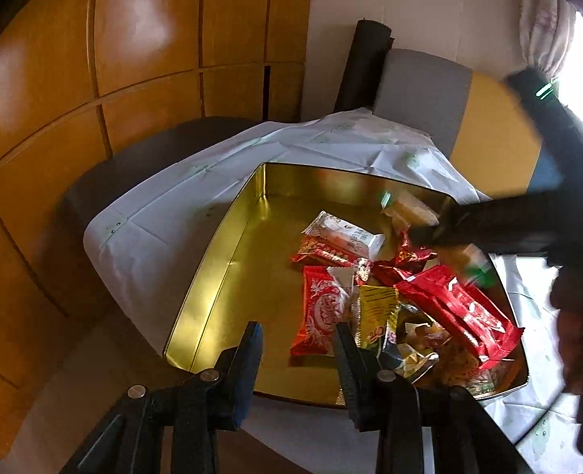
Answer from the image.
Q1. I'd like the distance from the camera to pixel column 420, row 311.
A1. around 17.6 centimeters

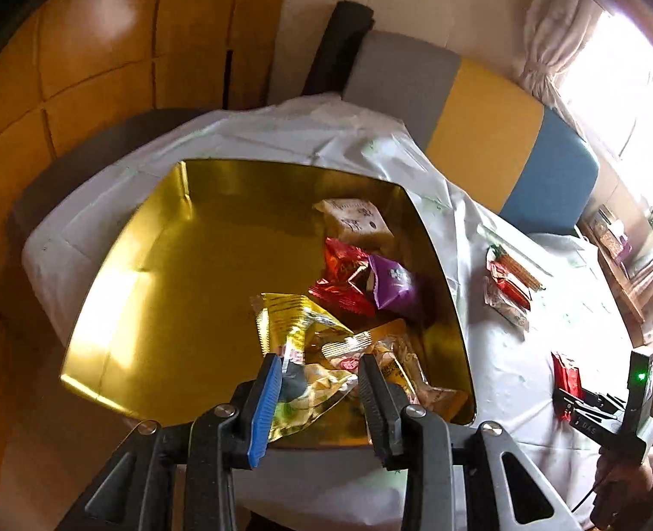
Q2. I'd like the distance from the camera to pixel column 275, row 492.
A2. around 12.6 centimeters

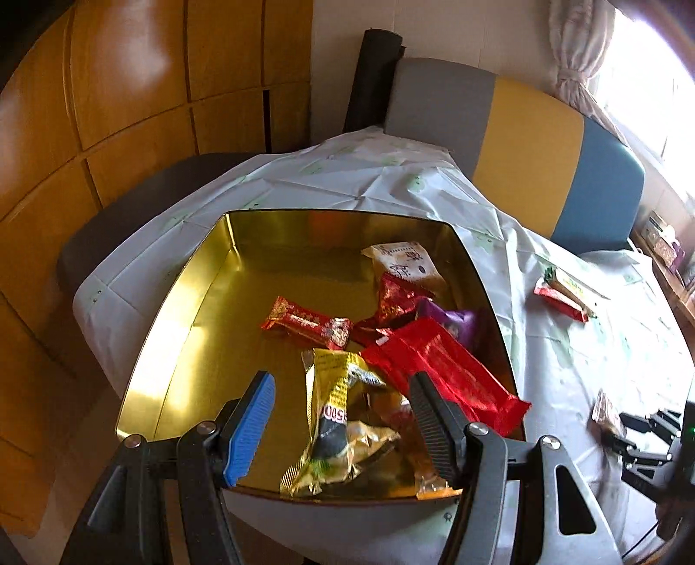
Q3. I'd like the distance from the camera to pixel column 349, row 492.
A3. around 14.9 centimeters

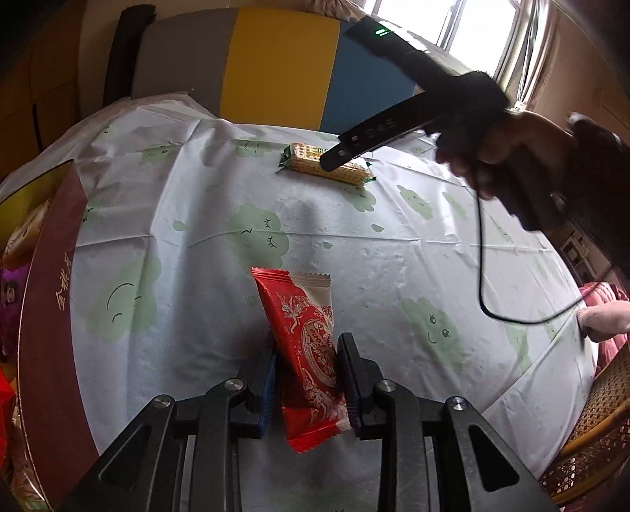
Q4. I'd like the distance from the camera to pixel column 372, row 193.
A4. around 25.9 centimeters

